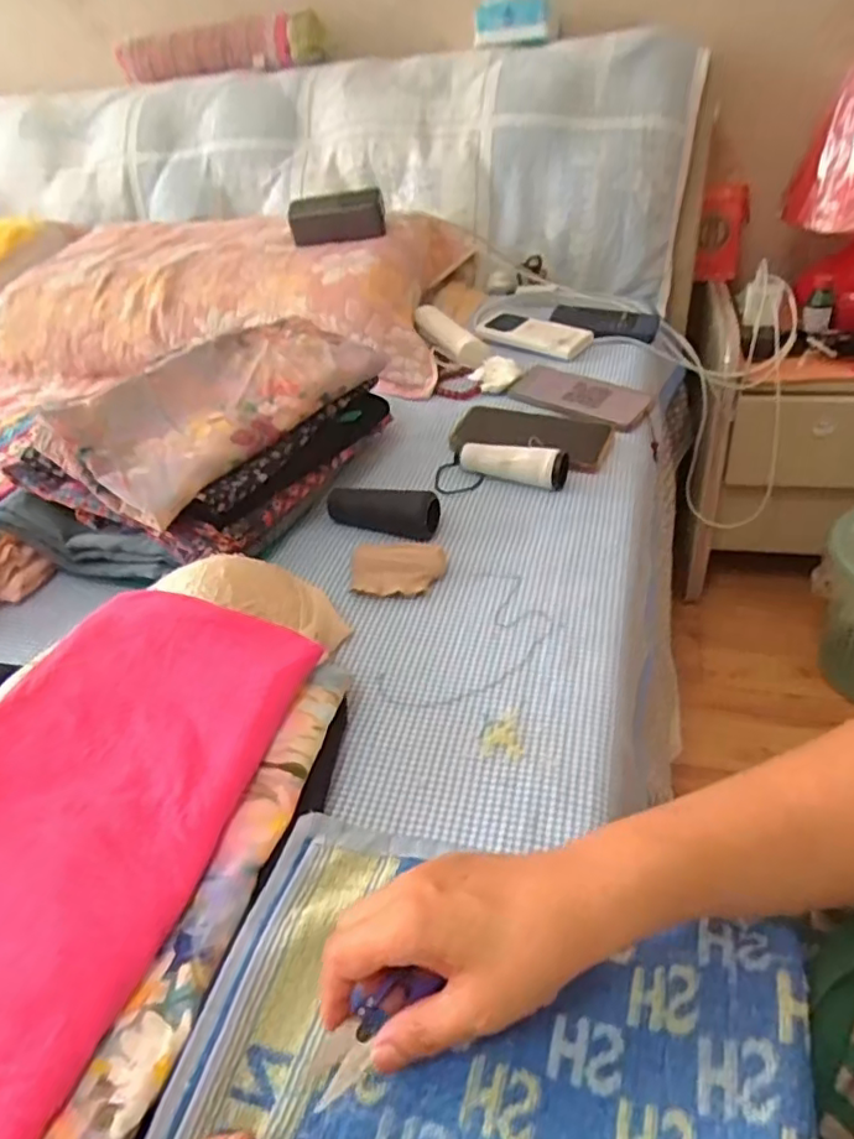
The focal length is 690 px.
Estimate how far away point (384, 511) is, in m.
0.629
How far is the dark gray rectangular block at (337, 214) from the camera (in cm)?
96.8
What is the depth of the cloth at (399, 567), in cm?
58.9
